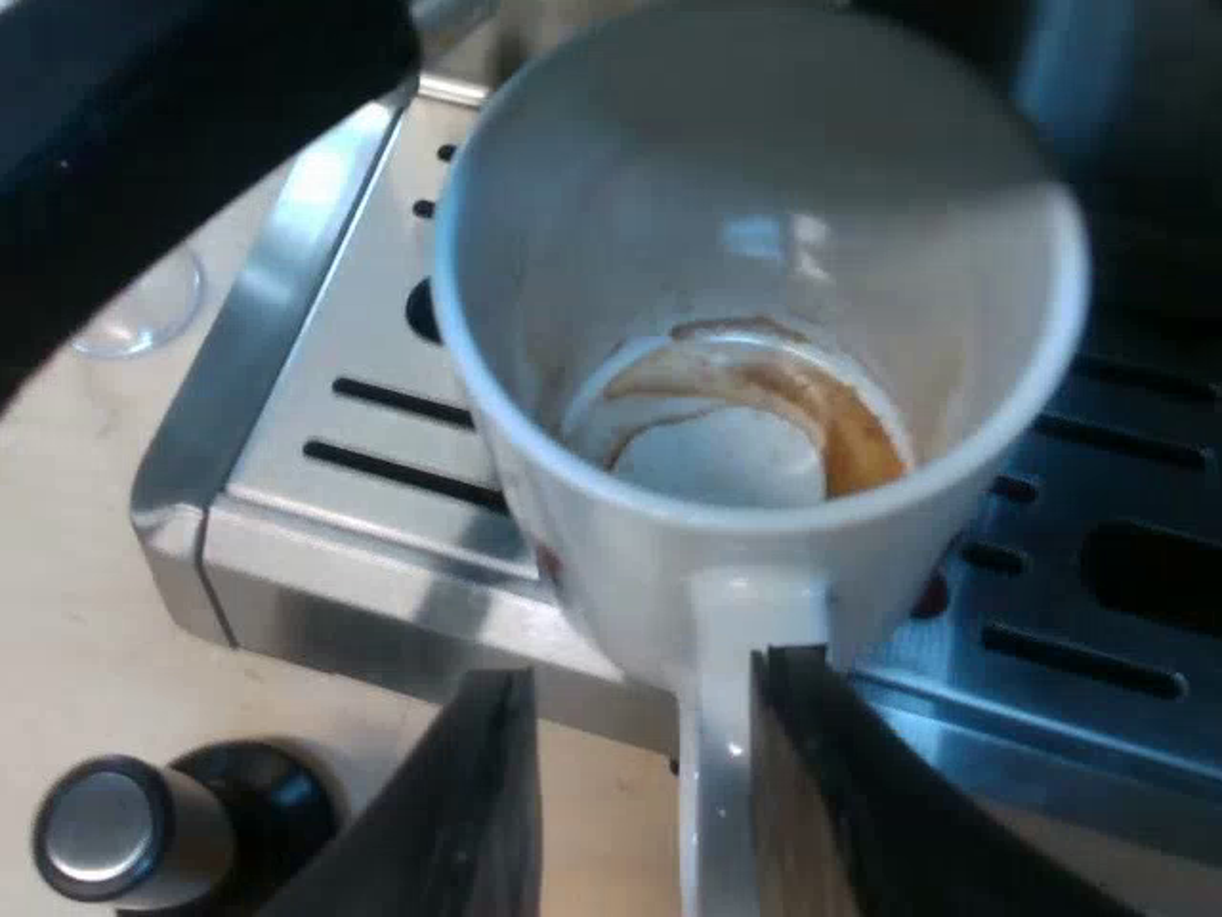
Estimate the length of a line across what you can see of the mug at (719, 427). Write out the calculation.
Physical span ≈ 7.6 cm
Opposite edges: (436, 266), (940, 554)
Span in the image = sqrt((940 - 436)^2 + (554 - 266)^2) = 580 px
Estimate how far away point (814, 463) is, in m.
0.203
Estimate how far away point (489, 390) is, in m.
0.138
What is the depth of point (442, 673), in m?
0.246
